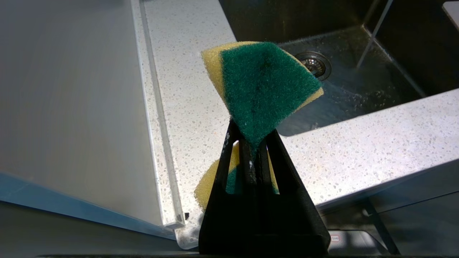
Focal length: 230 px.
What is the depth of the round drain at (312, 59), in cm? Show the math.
Real size ≈ 10.5 cm
Endpoints: (304, 51), (328, 75)
Apparent size = sqrt((328 - 304)^2 + (75 - 51)^2) = 34 px
Depth = focal length * real size / apparent size = 230 * 10.5 / 34 = 71.0 cm
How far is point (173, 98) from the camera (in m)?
0.383
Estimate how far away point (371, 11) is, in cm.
71.4
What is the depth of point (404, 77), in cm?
65.2
